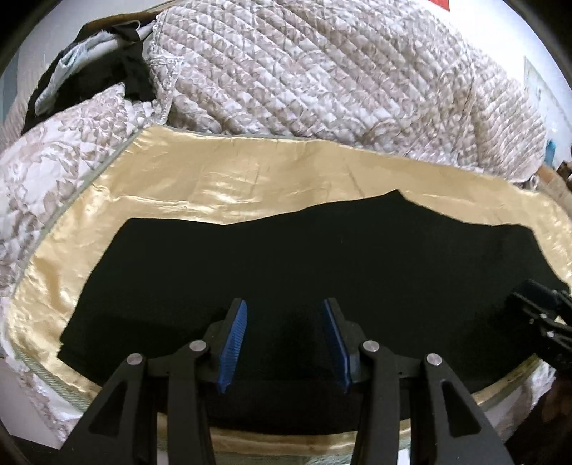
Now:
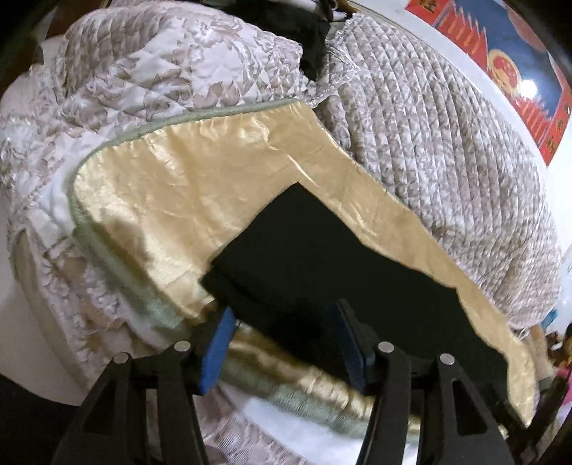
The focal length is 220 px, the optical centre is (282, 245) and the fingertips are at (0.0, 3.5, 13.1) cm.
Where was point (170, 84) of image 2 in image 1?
[23, 223]
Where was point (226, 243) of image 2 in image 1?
[70, 319]
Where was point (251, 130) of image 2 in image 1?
[93, 200]
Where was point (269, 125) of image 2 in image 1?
[108, 182]
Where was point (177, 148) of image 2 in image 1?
[40, 267]
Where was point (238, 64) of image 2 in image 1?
[53, 165]
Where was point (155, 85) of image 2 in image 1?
[17, 230]
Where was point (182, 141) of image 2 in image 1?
[43, 257]
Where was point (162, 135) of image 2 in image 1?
[31, 264]
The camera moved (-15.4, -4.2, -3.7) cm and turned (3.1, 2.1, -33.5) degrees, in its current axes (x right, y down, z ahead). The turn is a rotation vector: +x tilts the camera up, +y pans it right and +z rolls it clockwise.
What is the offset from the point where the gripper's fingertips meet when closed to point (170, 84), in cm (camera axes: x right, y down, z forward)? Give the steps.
In image 1: (23, 223)
Lens distortion: too large to triangulate
Depth ≈ 15.1 cm
Right of the camera ≈ -11.0 cm
Down from the camera ≈ -15.8 cm
Offset = (right, down, depth) - fingertips = (-11.0, -15.8, 15.1) - (0.0, 3.5, 13.1) = (-11.0, -19.3, 2.0) cm
Is that point where the fingertips would close? no
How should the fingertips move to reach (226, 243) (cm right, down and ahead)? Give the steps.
In image 1: (70, 319)
Lens distortion: too large to triangulate
Depth ≈ 14.0 cm
Right of the camera = (x - centre x) × depth / focal length = (226 - 282) × 14.0 / 220 = -3.6 cm
Down from the camera = (y - centre y) × depth / focal length = (243 - 245) × 14.0 / 220 = -0.1 cm
Offset = (right, down, depth) - fingertips = (-3.6, -0.1, 14.0) - (0.0, 3.5, 13.1) = (-3.6, -3.6, 0.9) cm
Is that point where the fingertips would close? no
